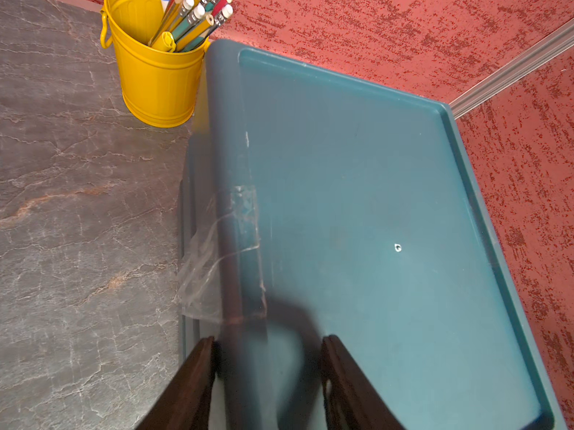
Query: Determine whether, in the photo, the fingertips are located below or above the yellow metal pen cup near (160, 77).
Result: Below.
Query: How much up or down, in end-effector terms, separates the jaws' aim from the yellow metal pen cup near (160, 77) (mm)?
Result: 88 mm up.
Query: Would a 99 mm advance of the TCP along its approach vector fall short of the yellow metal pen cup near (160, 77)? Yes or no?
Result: Yes.
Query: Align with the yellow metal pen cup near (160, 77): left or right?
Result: Left.
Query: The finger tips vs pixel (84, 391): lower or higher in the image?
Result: Higher.
